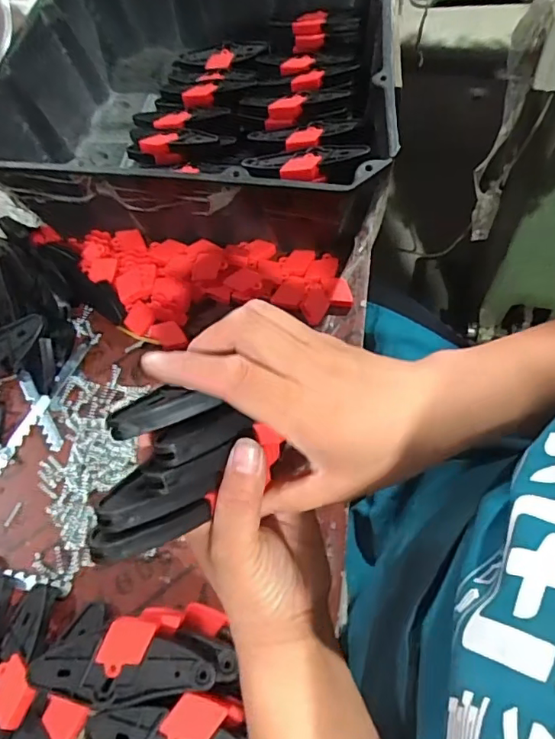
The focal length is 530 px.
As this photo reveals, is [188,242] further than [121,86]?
No

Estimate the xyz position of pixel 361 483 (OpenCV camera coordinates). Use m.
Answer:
(0.042, 0.054, 0.262)

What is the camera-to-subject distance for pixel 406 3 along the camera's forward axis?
7.258 ft

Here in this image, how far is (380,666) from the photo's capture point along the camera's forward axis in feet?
1.117

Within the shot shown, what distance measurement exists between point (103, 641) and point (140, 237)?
410 mm

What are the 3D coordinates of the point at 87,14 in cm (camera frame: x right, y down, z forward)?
(-28.7, -54.2, 76.7)

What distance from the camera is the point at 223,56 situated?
703 mm

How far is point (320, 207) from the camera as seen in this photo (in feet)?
1.637

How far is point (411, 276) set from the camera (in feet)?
4.941

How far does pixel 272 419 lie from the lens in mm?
240

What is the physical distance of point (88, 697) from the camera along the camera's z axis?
38.5 cm

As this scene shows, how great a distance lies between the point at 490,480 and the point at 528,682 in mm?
168

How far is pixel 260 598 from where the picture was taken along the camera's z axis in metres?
0.275

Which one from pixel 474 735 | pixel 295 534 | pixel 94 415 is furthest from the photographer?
pixel 94 415

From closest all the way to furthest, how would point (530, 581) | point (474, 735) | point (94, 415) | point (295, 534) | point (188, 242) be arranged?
point (474, 735) < point (530, 581) < point (295, 534) < point (94, 415) < point (188, 242)

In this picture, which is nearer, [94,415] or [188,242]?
[94,415]

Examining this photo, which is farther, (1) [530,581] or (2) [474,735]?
(1) [530,581]

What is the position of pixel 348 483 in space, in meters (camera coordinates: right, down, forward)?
(0.036, 0.054, 0.264)

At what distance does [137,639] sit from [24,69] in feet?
2.060

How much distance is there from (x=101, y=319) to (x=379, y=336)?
1.000 ft

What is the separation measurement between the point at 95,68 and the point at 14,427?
54.9cm

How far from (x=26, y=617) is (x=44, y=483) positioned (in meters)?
0.110

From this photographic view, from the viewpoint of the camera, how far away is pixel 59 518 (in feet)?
1.604
